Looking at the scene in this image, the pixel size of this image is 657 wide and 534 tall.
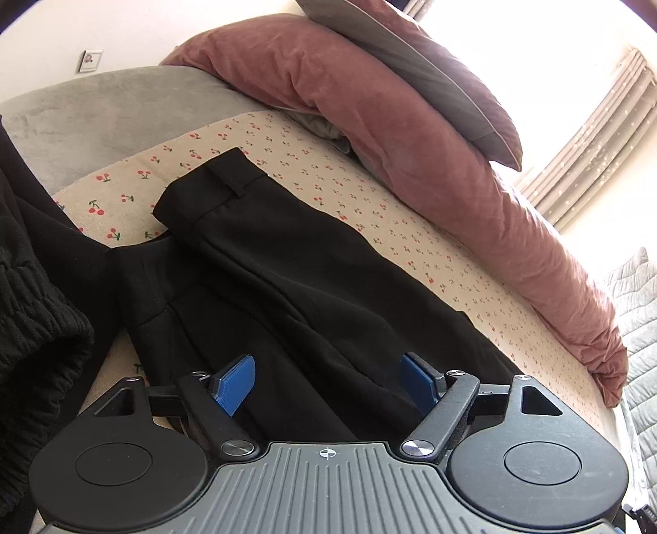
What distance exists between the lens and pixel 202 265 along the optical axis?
20.6 centimetres

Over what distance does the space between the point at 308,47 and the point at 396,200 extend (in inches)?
13.40

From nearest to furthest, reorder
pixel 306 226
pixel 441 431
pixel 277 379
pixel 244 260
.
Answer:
pixel 441 431
pixel 277 379
pixel 244 260
pixel 306 226

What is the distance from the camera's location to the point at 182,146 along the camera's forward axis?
0.971 feet

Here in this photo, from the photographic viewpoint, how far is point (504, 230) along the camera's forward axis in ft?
1.751

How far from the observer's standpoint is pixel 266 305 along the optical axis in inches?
8.12

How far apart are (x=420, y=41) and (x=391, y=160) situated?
0.271 m

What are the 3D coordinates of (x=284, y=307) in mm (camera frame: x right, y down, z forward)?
(-30, 15, 206)

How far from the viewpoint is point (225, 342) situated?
18.5cm

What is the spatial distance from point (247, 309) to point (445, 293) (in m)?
0.316

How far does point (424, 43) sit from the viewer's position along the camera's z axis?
1.454ft

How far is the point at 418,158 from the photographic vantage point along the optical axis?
494mm

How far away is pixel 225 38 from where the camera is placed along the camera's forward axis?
1.414 feet

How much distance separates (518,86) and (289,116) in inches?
88.00

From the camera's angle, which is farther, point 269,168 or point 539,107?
point 539,107

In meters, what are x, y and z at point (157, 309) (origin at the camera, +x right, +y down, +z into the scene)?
(-0.098, 0.014, 0.155)

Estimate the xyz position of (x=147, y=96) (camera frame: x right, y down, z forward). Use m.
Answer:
(-0.251, -0.261, 0.311)

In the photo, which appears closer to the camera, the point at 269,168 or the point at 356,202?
the point at 269,168

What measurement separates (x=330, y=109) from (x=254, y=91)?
0.152 metres

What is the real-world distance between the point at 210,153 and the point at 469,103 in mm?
501

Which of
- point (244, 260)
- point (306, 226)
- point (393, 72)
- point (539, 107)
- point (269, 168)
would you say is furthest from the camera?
point (539, 107)

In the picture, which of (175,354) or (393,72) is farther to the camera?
(393,72)

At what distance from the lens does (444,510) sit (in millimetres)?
41
